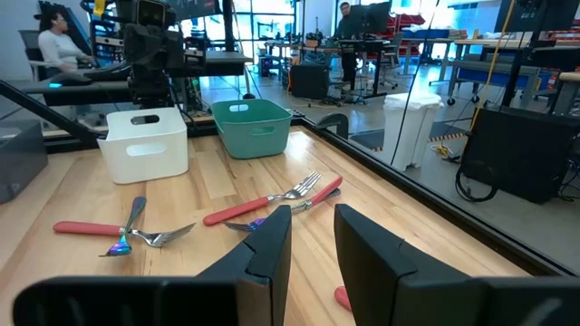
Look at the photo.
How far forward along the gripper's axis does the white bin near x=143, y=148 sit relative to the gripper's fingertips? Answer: 14.1 in
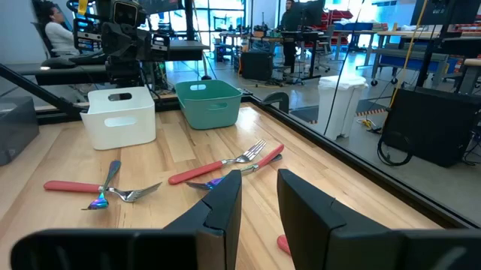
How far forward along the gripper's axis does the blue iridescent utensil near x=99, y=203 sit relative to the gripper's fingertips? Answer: 6.8 in
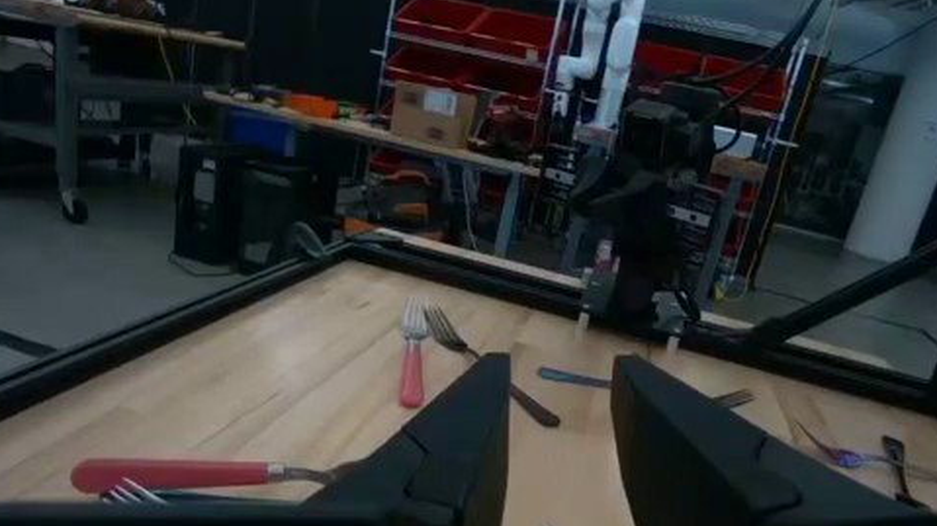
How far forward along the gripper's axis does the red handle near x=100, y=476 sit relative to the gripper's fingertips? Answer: 7.0 in
